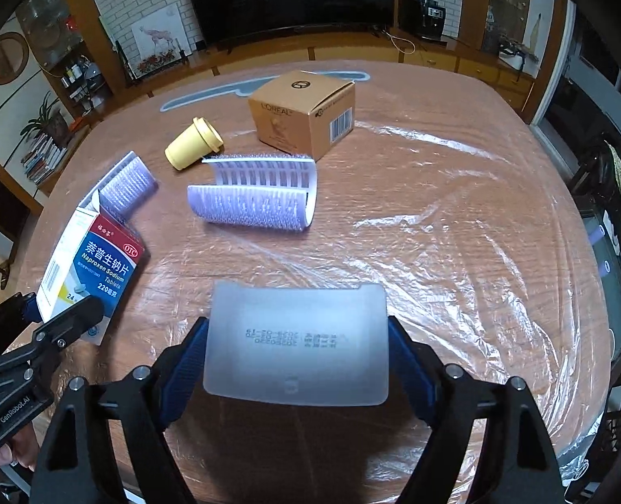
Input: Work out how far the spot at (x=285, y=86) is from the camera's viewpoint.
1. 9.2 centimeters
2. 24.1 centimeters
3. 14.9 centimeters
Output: 3. 14.9 centimeters
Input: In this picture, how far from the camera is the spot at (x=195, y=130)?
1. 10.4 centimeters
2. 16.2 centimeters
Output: 2. 16.2 centimeters
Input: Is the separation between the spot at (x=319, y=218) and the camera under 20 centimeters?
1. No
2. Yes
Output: 2. Yes
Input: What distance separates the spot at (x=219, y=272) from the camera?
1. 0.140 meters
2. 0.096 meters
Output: 1. 0.140 meters
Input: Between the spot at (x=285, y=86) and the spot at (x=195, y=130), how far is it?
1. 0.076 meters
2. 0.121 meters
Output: 1. 0.076 meters
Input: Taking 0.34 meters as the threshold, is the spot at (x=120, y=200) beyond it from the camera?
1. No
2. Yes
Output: 1. No
